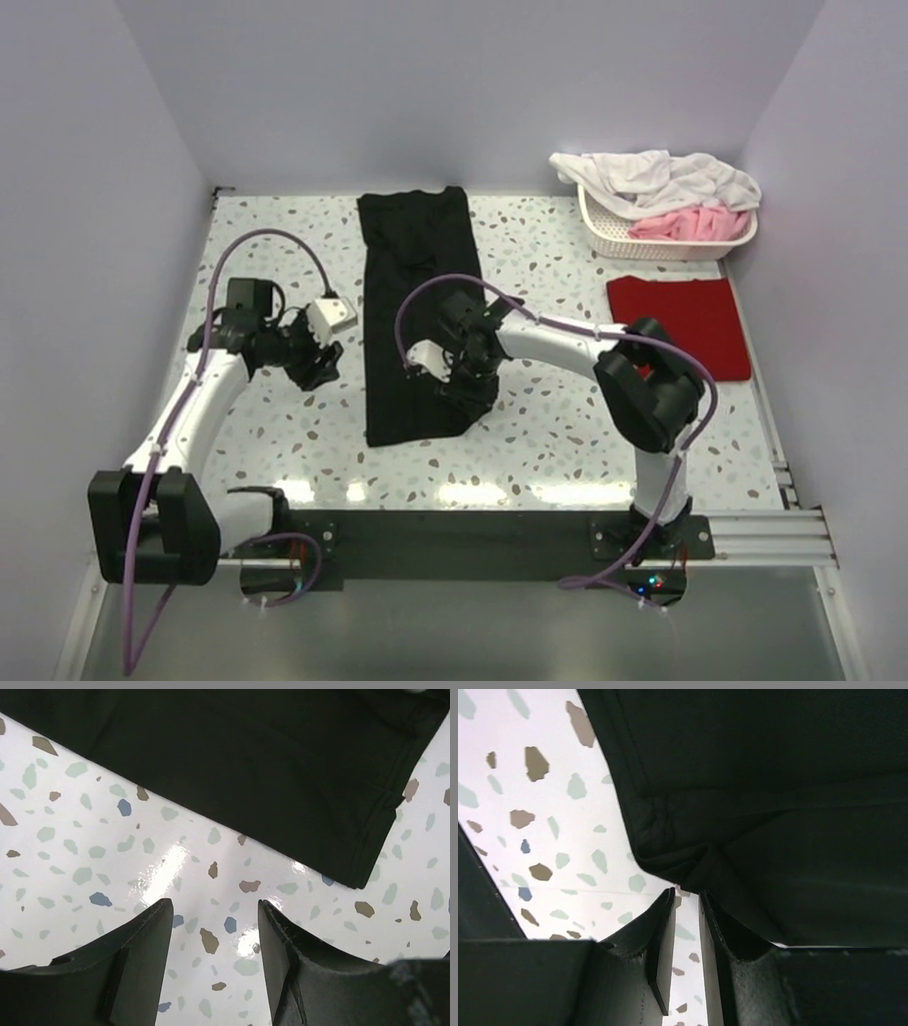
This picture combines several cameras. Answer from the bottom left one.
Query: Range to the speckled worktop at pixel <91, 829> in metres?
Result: The depth is 0.250 m.
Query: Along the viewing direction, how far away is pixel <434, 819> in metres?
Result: 0.244 m, roughly.
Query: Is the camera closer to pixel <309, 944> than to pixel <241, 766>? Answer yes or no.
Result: Yes.
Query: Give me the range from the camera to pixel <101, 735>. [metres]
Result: The depth is 0.241 m.
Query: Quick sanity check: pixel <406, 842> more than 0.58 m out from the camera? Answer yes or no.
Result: No.
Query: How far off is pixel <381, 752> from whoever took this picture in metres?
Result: The depth is 0.239 m.
